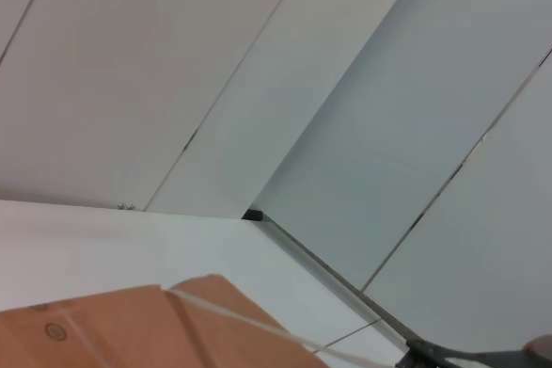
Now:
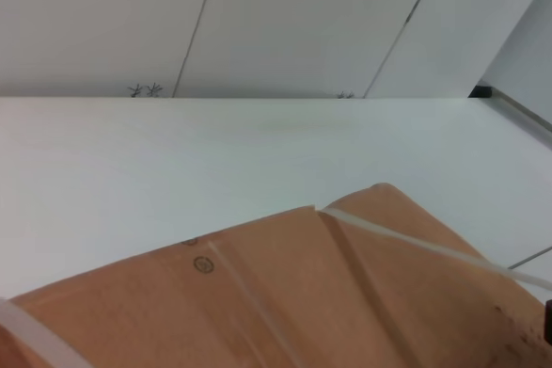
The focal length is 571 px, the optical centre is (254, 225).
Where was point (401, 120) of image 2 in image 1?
[178, 234]
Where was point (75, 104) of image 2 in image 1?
out of view
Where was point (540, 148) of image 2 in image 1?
[298, 268]
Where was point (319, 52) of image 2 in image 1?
[101, 165]
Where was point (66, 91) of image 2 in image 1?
out of view
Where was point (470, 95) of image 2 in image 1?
[243, 217]
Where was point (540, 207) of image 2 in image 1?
[293, 323]
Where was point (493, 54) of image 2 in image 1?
[262, 184]
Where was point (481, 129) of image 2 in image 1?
[251, 248]
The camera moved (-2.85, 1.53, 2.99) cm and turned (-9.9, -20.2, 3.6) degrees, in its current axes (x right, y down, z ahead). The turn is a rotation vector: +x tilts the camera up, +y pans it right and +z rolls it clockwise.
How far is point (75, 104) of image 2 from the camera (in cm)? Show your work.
In image 1: out of view, so can't triangulate
Depth by eye ≈ 67.7 cm
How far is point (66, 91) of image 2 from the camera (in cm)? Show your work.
In image 1: out of view, so can't triangulate
Depth by eye ≈ 69.8 cm
